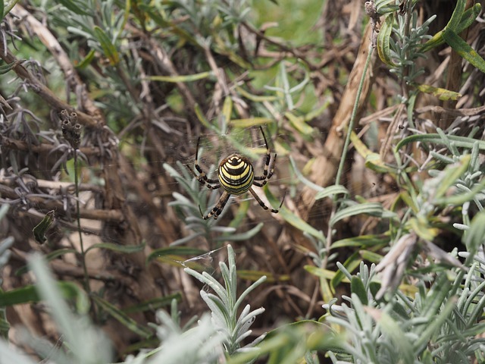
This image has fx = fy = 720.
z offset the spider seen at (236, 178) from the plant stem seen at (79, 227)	38 mm.
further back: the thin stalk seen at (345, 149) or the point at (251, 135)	The point at (251, 135).
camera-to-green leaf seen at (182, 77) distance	234 mm.
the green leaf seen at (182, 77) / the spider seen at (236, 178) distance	38 mm.
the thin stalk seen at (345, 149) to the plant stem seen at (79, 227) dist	73 mm.
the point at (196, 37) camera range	250 mm.
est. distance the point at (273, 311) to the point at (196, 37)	97 mm.
